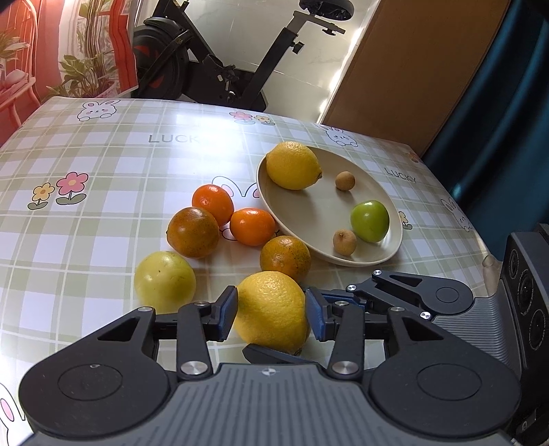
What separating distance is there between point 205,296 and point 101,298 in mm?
86

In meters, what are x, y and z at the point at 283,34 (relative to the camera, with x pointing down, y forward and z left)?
(-0.725, 0.733, -0.050)

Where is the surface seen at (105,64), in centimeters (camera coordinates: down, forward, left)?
(-66.6, 69.3, 65.2)

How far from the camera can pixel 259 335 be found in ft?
0.46

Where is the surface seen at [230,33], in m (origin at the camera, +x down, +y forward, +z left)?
(-0.985, 0.979, 0.198)

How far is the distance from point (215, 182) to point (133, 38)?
1115mm

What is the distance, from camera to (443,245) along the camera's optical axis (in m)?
0.35

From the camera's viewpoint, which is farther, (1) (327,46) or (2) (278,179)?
(1) (327,46)

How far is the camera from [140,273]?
155mm

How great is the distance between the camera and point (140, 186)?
9.69 inches

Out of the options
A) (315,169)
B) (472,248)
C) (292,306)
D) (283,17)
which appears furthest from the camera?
(283,17)

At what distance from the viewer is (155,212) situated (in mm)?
233

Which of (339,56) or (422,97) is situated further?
(339,56)

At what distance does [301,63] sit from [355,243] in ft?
3.69

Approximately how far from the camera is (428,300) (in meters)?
0.14

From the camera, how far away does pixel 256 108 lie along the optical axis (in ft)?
3.31

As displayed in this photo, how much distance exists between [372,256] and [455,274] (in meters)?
0.18

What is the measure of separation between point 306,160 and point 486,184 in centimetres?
54.2

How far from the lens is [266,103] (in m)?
1.00

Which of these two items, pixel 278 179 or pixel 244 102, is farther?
pixel 244 102

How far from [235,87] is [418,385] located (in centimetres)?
112.1

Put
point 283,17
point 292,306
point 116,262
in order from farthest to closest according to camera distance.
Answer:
point 283,17 > point 116,262 > point 292,306

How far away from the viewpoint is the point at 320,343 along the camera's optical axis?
0.20m
